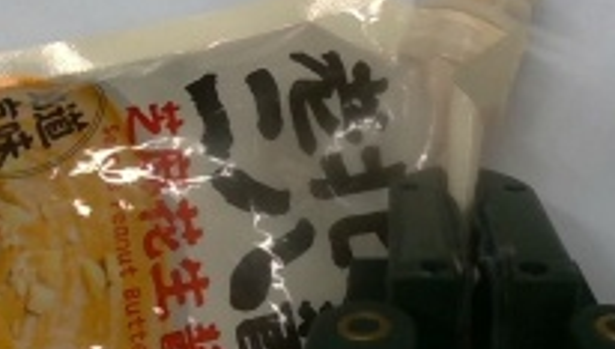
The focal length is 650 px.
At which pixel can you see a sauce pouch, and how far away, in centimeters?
column 55, row 287, 9.7 cm

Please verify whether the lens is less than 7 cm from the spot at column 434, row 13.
No

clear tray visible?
No

